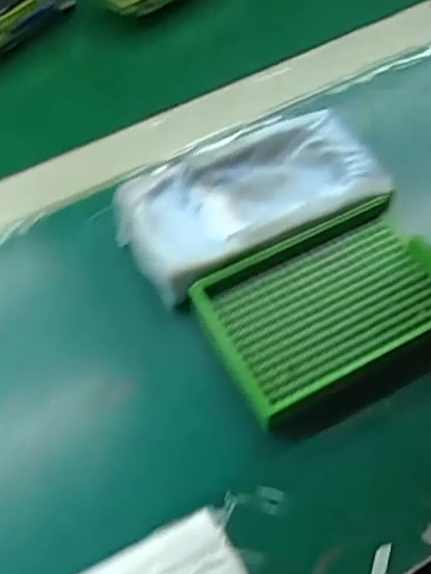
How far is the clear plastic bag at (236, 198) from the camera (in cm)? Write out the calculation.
Edges: (131, 254), (353, 133)
True span: about 16.2 cm
Span in the image = sqrt((353 - 131)^2 + (254 - 133)^2) = 253 px
Focal length: about 660 px
Depth = focal length * true span / span in the image = 660 * 16.2 / 253 = 42.3 cm
